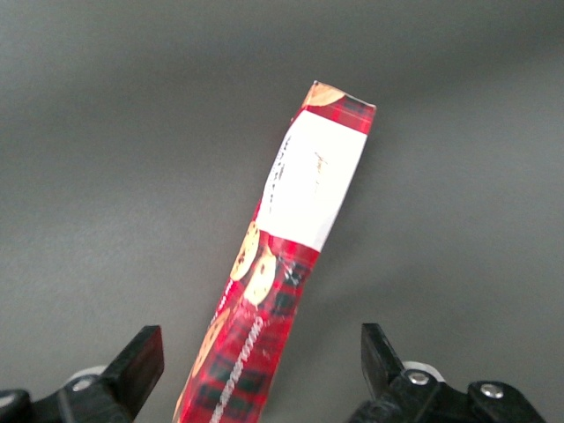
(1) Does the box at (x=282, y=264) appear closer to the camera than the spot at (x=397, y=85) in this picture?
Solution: Yes.
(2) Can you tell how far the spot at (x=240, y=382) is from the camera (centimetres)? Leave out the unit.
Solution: 19.3
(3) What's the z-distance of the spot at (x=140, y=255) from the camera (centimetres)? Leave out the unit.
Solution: 27.2
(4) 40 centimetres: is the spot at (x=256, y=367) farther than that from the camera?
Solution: No.
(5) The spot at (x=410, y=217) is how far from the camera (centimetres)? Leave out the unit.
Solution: 29.9
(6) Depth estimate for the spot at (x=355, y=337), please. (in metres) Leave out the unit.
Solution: 0.290
